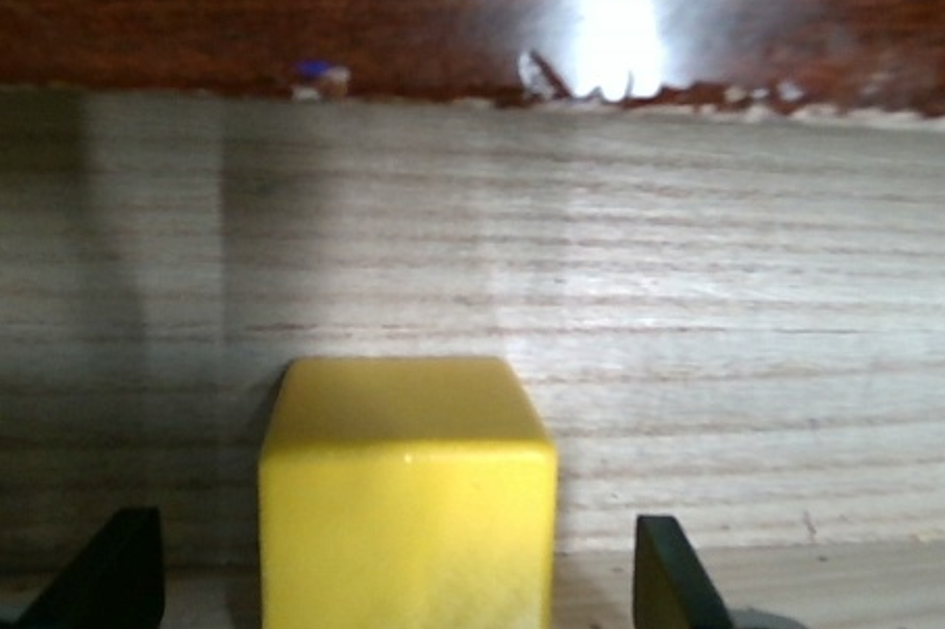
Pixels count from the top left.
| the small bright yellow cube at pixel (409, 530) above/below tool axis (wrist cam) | Up by 16 mm. |
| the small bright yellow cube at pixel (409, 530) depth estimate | 132 mm. |
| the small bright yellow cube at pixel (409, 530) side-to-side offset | Right by 2 mm. |
